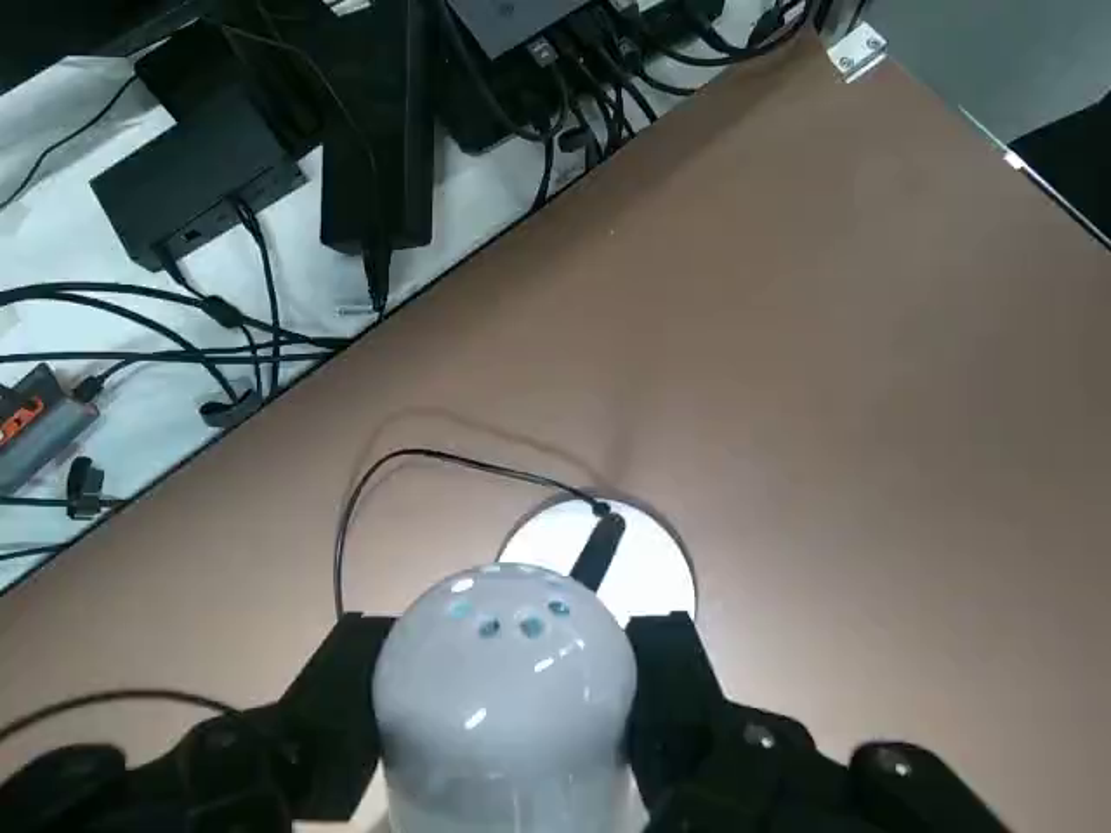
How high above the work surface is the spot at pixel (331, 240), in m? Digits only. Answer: 0.019
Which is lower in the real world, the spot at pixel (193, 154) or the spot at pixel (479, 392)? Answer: spot at pixel (479, 392)
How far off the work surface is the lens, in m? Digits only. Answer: 0.483
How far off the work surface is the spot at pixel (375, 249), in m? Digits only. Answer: 0.022
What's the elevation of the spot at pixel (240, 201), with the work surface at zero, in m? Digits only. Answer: 0.016
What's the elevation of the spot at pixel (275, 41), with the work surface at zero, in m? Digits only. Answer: 0.095
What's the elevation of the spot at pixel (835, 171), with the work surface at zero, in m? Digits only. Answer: 0.000
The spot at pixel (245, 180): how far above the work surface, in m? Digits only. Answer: 0.029
